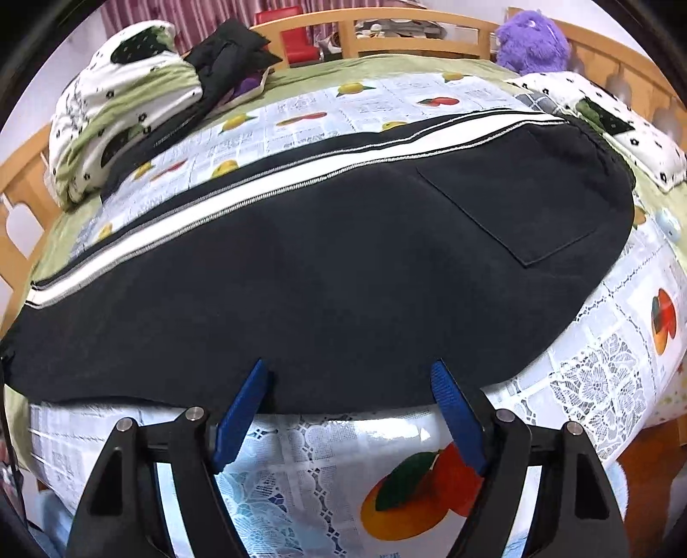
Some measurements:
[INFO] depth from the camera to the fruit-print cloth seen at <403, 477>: 10.7 cm
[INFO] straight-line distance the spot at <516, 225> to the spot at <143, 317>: 30.7 cm
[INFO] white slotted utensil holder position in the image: not in frame
